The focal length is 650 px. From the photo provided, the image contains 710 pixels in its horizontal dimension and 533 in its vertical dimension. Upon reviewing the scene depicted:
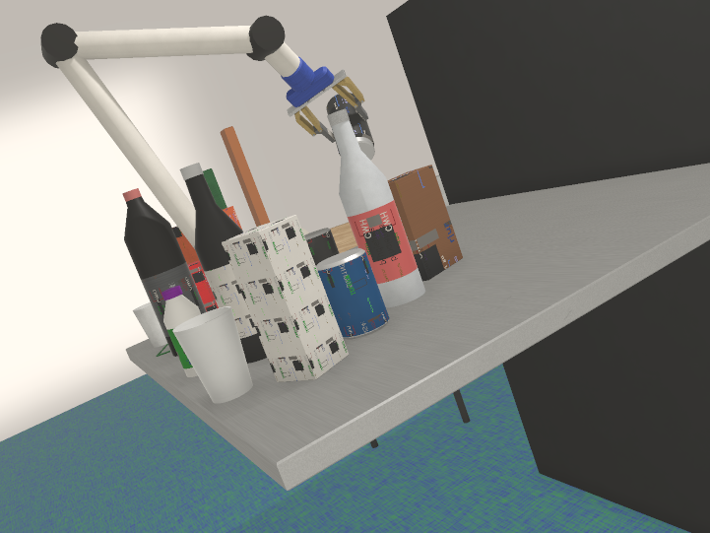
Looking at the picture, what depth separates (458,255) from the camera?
1140mm

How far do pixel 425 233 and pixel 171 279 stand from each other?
0.461 meters

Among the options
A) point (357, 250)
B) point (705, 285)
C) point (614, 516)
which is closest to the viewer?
point (357, 250)

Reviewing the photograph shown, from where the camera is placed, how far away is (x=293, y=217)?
2.626 ft

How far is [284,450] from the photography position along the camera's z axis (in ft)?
2.018

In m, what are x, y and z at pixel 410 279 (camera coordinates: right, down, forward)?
(0.083, 0.019, 0.986)

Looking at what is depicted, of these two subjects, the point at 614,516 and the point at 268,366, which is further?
the point at 614,516

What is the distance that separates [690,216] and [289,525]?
71.18 inches

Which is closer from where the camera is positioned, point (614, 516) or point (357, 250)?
point (357, 250)

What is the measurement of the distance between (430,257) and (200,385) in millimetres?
423

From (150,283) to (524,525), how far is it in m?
1.272

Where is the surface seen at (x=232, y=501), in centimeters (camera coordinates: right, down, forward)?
(-48.7, 93.8, 258.6)

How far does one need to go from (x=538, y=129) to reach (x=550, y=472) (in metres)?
1.071

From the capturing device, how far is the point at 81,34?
0.999m

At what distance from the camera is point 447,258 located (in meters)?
1.118

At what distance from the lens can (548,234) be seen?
3.571 feet

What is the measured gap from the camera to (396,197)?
1.058 meters

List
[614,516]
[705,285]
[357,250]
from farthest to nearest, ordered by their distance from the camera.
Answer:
1. [614,516]
2. [705,285]
3. [357,250]

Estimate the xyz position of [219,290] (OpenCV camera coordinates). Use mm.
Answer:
(-199, 35, 951)

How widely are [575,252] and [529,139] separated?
2.223 ft

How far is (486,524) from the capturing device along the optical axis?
6.197 ft

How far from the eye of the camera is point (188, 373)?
101.2 cm
